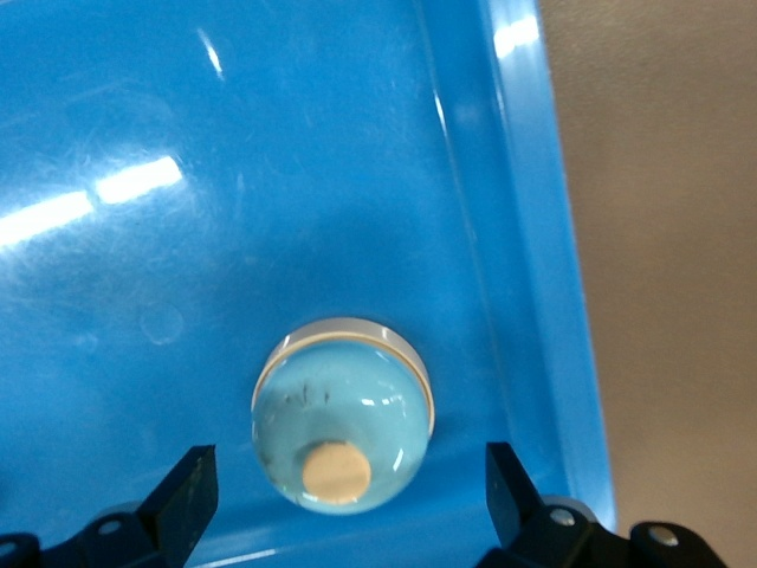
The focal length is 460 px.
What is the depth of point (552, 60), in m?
0.145
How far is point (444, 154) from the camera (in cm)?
15.0
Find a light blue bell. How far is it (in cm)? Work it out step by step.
Location: (343, 414)
Opposite edges: (343, 317), (343, 515)
Apparent span = 515 − 317 = 198 px
Physical span ≈ 6.4 cm
Distance from the camera = focal length × physical span ÷ apparent span = 460 × 6.4 ÷ 198 = 14.9 cm
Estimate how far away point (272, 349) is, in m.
0.169
